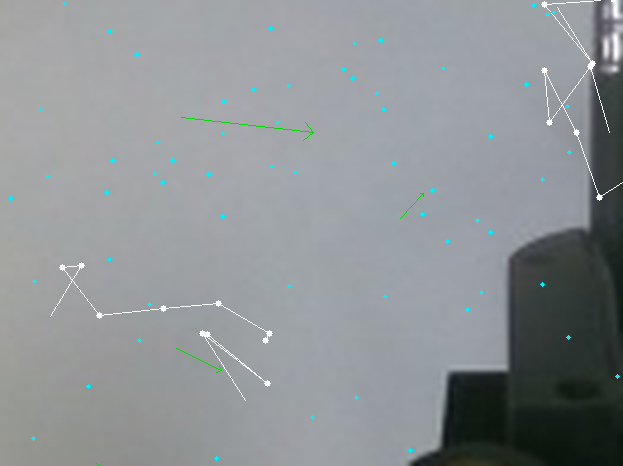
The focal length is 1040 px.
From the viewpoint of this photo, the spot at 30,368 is 24.1 cm away.
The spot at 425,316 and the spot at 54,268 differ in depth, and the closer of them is the spot at 425,316.
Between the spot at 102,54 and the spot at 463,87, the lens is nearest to the spot at 463,87.
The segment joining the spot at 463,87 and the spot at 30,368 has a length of 11.9 cm.
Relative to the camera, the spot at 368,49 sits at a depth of 27.4 cm.
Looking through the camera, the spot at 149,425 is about 22.5 cm away.
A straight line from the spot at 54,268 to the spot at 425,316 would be 9.0 cm long.
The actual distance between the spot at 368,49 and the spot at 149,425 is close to 11.2 cm.
